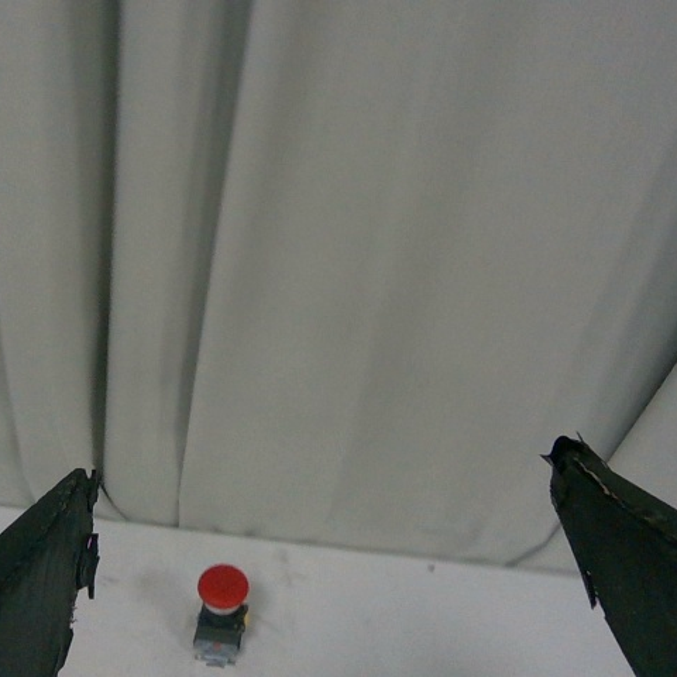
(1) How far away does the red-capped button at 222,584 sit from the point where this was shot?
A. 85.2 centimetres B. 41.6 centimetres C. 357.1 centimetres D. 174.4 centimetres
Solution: B
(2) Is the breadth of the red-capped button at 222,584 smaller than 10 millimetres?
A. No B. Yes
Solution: A
